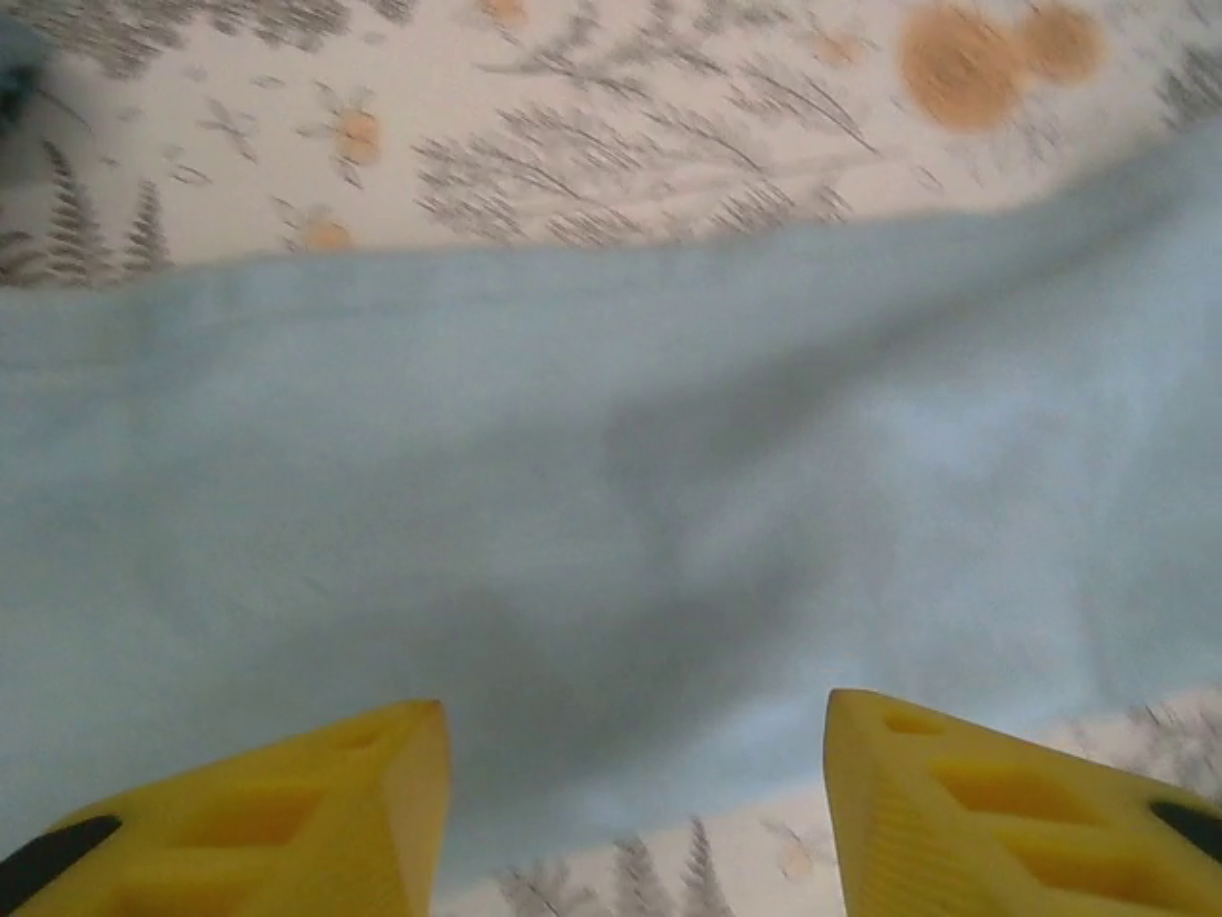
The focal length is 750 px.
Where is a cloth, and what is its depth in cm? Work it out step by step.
Pixel: (631, 501)
Opposite edges: (578, 251), (656, 823)
Size in the image = sqrt((656 - 578)**2 + (823 - 251)**2) = 577 px
Actual size ~ 16.2 cm
Depth = focal length * actual size / size in the image = 750 * 16.2 / 577 = 21.1 cm
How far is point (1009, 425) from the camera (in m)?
0.232
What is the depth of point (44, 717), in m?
0.181
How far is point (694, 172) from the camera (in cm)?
22.9
